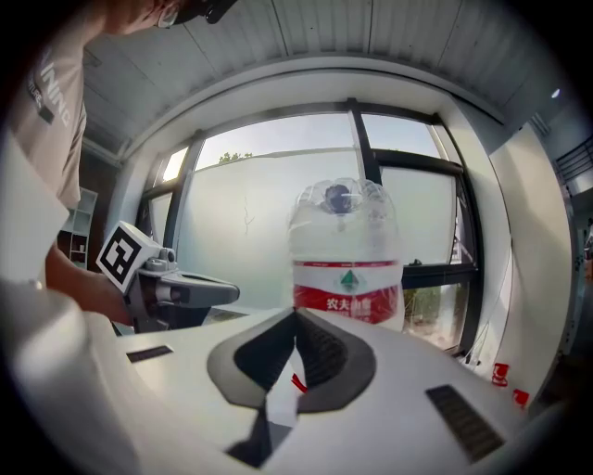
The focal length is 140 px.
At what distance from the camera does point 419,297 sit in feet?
3.104

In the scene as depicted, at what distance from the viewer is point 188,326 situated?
0.523 feet

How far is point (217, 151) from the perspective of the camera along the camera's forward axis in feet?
3.916

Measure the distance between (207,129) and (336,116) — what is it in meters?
1.459

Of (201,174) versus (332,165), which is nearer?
(332,165)

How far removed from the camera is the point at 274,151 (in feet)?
3.456

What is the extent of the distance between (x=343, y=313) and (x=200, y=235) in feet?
4.114

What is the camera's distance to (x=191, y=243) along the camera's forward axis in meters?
1.064

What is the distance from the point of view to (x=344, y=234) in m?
0.209

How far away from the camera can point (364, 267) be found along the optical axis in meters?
0.192

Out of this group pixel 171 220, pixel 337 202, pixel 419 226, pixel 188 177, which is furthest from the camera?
pixel 188 177

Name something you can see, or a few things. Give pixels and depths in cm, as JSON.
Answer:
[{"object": "jug", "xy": [345, 256], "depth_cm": 20.0}]

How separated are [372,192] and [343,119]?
4.261 feet

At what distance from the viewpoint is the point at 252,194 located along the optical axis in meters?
1.014

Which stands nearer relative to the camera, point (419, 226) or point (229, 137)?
point (419, 226)

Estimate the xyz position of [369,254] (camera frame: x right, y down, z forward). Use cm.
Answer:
(10.7, 2.6, 19.6)

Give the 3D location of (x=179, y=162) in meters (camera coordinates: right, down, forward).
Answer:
(-1.484, -0.933, 1.321)

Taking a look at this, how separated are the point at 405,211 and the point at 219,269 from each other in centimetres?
143.5
